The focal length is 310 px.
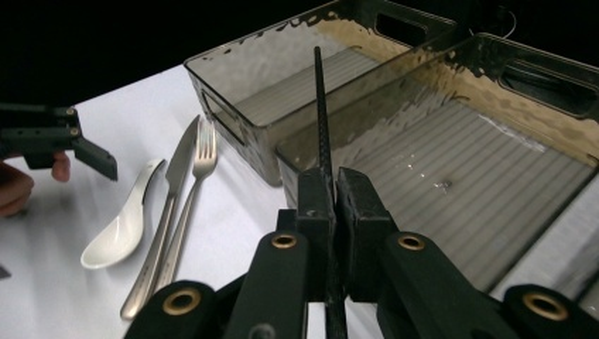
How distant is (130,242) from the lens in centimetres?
25.5

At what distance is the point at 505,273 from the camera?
0.726ft

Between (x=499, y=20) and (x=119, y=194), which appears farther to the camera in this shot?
(x=499, y=20)

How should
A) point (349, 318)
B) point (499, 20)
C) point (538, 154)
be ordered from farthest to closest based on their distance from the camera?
point (499, 20)
point (538, 154)
point (349, 318)

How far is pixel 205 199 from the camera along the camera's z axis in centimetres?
29.5

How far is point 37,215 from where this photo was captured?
0.301 m

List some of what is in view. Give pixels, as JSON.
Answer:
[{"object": "black chopstick", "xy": [321, 120]}]

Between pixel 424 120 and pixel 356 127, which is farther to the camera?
pixel 424 120

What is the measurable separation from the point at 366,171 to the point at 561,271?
16.2 cm

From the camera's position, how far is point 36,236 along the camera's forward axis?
28.4 cm

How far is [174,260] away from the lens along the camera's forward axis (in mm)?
249

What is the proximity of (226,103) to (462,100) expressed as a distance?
0.879 feet

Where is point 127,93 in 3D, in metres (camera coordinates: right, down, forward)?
(-0.244, -0.108, 0.436)

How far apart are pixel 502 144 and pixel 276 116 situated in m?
0.242

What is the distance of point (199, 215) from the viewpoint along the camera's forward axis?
11.14 inches

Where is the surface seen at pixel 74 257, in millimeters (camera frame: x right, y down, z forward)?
(-196, 77, 265)

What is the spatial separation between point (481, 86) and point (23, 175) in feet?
1.512

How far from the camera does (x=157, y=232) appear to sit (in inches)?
10.65
